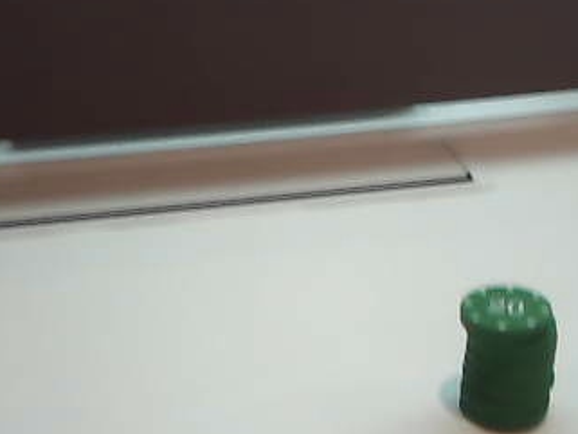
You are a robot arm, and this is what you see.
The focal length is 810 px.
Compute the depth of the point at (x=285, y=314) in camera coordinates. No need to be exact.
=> The point at (x=285, y=314) sits about 45 cm away.
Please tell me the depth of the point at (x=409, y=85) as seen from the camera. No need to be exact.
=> The depth is 70 cm.
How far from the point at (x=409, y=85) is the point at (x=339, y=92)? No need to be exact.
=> ~6 cm
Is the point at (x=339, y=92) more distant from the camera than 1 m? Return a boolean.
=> false
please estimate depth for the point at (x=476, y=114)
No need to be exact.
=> It's about 75 cm away.
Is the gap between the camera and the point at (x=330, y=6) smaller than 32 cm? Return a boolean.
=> false
